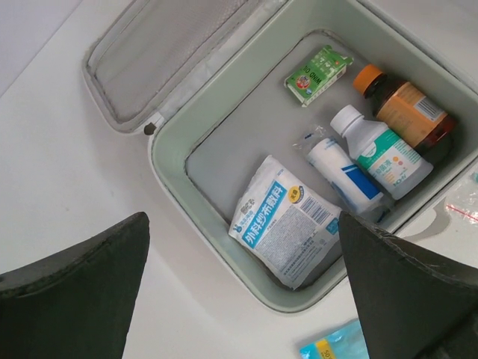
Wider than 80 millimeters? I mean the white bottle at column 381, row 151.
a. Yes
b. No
b

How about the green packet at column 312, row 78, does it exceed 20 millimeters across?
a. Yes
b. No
a

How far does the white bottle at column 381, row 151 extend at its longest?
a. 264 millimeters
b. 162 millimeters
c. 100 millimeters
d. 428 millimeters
c

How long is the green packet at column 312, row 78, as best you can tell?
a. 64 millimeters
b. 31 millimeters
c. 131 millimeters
a

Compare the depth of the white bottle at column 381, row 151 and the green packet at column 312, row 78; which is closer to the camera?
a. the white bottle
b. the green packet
a

